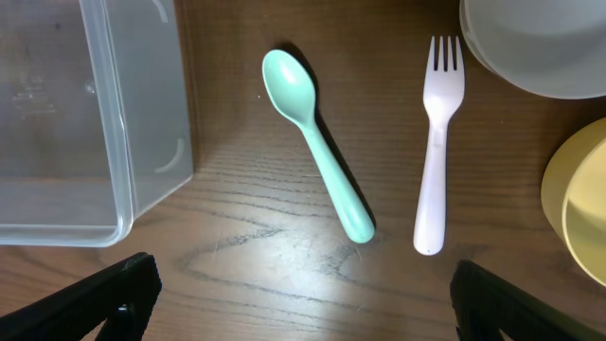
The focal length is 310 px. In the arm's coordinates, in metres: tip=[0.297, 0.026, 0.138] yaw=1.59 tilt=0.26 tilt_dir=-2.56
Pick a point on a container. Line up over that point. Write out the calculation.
Container: at (96, 147)
Going straight down, the gripper lands at: (327, 176)
Gap right in the image ≈ -0.205 m
Gap up in the image ≈ 0.016 m
Image right, in the arm's axes = (cos(yaw), sin(yaw)) = (cos(1.59), sin(1.59)) = (-0.019, 1.000)
Image up, in the arm's axes = (-sin(yaw), cos(yaw)) = (-1.000, -0.019)
Move = gap right × image right + gap up × image up = -0.205 × (-0.019, 1.000) + 0.016 × (-1.000, -0.019) = (-0.012, -0.205) m
Target = tip + move = (0.297, 0.026) + (-0.012, -0.205) = (0.285, -0.179) m
Distance to move = √((-0.012)² + (-0.205)²) = 0.205 m
Lined up already (within 0.02 m)? 0.205 ≥ 0.02, so no
